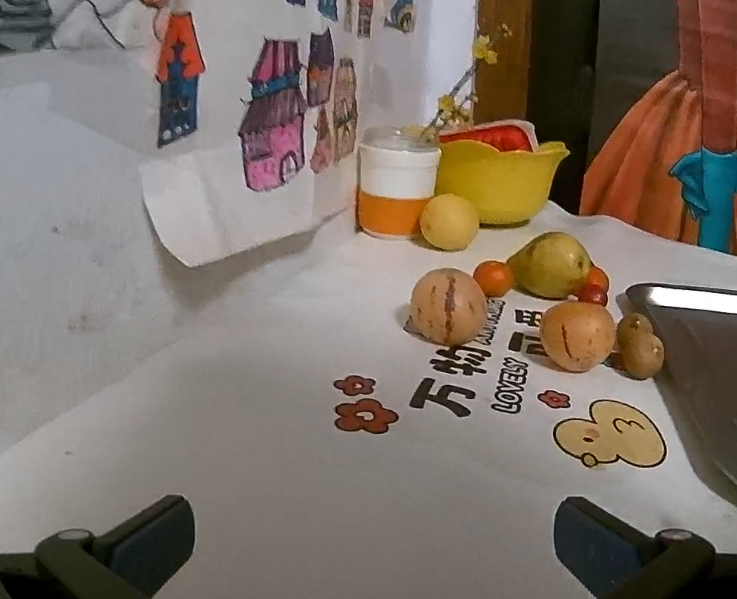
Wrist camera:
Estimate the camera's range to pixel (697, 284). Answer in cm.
52.8 cm
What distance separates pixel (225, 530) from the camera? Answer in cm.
19.1 cm
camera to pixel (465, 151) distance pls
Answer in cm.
58.5 cm
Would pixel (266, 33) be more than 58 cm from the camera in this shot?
Nope
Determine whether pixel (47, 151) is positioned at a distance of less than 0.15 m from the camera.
Nope
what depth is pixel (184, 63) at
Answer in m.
0.301 m
